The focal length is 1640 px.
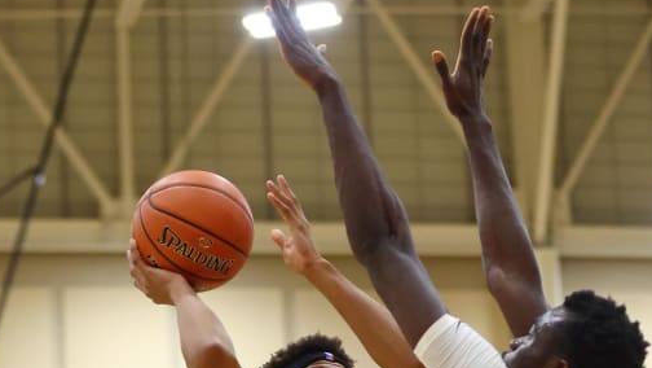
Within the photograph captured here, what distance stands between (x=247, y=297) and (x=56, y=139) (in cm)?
248

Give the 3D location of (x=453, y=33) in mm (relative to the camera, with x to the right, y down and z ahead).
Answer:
(1370, -1620, 17624)

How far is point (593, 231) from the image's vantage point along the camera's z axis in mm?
16960

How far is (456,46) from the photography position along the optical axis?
17590 millimetres

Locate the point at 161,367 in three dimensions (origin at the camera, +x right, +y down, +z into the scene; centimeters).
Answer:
(-162, 180, 1612)

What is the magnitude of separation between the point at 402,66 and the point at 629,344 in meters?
13.5

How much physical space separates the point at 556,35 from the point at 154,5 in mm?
4210

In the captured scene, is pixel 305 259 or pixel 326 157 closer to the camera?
pixel 305 259

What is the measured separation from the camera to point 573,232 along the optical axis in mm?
16963

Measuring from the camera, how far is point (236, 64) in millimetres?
16567

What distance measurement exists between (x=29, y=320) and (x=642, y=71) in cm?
701

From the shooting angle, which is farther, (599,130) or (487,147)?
(599,130)

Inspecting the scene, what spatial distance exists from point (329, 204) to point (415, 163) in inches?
40.9

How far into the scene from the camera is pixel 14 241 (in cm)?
1606

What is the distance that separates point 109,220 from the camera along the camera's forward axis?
639 inches

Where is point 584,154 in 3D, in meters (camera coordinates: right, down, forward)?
(2.69, -0.30, 17.02)

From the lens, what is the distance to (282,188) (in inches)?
199

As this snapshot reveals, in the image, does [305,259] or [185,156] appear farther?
[185,156]

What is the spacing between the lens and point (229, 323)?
1632cm

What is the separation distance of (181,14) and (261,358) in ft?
12.0

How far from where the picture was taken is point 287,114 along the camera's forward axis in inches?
673
